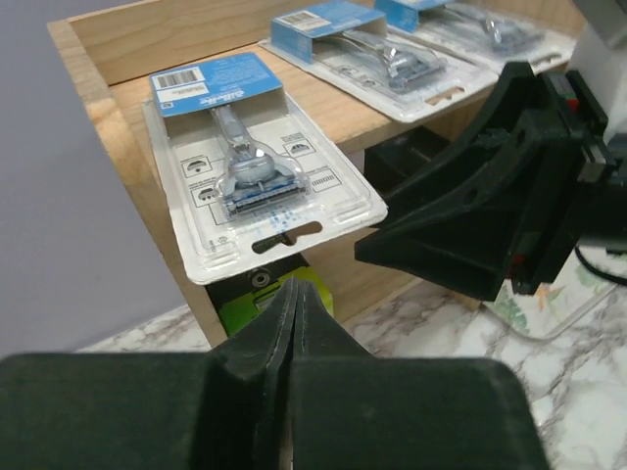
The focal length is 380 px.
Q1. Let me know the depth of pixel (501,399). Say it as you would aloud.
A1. three centimetres

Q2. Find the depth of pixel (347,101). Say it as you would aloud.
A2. twenty-eight centimetres

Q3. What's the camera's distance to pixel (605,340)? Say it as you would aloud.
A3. fifty-nine centimetres

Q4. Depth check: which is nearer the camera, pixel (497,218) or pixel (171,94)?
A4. pixel (497,218)

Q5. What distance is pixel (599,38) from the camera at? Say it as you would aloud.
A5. fifteen centimetres

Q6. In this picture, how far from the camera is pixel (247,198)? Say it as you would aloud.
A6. twenty centimetres

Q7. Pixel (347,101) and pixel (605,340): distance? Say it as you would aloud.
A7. fifty-nine centimetres

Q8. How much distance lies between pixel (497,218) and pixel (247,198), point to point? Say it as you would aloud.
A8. twelve centimetres

